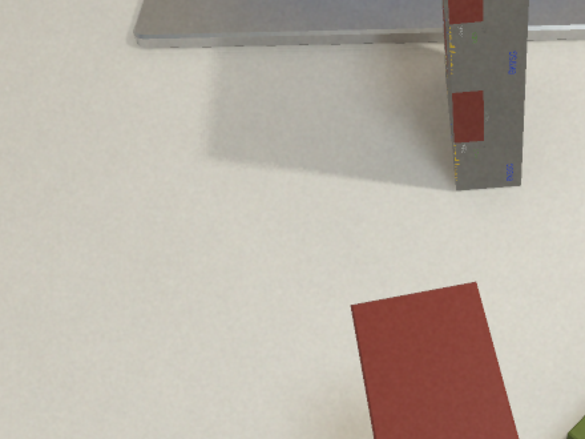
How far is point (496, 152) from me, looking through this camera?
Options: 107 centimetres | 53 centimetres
53 centimetres
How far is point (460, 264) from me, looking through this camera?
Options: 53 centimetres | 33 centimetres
53 centimetres
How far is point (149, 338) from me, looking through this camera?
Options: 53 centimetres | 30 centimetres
53 centimetres
